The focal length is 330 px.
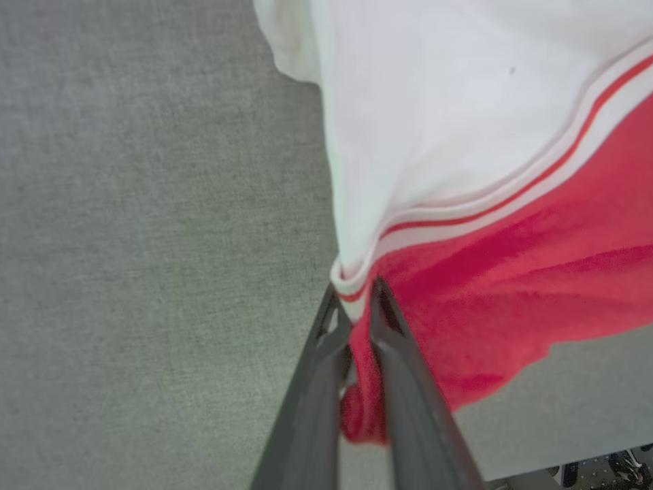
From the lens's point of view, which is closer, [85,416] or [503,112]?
[503,112]

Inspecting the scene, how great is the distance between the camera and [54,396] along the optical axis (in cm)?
16.4

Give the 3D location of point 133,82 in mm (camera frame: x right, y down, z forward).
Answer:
(-73, -61, 130)

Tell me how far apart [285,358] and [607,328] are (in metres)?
0.143

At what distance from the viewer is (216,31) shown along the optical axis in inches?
4.90

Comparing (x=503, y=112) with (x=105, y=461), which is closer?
(x=503, y=112)

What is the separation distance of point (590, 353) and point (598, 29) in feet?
0.455

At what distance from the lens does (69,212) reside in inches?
5.59

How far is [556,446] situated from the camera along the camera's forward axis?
0.167 m

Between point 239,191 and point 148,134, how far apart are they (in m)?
0.040

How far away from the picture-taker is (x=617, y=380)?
152 mm

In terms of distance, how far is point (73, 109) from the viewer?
5.27 inches

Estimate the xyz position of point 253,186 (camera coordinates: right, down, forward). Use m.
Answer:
(-0.028, -0.023, 0.134)

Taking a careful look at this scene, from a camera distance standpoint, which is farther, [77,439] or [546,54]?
[77,439]

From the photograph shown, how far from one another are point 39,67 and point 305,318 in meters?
0.142

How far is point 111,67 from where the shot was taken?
0.426 ft

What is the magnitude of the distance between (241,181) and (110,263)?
0.065 meters

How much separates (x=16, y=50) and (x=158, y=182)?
0.243 ft

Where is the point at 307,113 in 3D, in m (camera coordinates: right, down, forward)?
(-0.007, -0.050, 0.127)

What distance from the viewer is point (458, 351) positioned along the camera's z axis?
0.136 meters

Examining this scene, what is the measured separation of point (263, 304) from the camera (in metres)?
0.146
